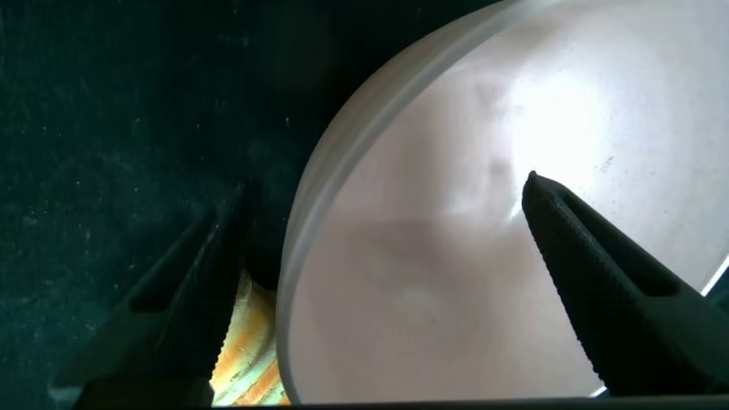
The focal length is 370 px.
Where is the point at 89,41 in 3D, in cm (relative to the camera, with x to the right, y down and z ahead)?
(-7.4, -4.5, 10.1)

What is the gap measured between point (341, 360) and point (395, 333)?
1.19 inches

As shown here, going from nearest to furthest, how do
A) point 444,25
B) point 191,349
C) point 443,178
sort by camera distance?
point 191,349 < point 444,25 < point 443,178

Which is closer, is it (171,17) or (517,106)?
(171,17)

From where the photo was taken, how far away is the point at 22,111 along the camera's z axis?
0.10 m

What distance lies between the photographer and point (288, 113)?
127 mm

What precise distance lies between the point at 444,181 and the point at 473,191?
1.5 centimetres

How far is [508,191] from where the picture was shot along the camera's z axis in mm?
161

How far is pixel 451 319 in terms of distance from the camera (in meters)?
0.16

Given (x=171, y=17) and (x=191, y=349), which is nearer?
(x=191, y=349)

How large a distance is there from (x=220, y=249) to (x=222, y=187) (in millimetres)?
46

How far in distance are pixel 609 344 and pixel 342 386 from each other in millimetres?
82

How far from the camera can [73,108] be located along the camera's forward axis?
0.11 m

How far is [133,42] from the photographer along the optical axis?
10.5cm

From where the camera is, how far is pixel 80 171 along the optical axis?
116 millimetres

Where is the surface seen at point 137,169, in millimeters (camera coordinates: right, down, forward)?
(-73, -11, 121)

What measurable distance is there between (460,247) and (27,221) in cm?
16.2

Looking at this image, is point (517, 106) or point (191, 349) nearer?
point (191, 349)

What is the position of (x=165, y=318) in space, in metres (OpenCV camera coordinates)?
(-0.037, 0.022, 0.071)

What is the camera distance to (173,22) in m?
0.11

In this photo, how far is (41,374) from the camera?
0.14 m

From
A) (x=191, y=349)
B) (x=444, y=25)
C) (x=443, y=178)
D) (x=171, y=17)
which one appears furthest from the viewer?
(x=443, y=178)

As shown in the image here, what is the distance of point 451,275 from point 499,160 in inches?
2.17
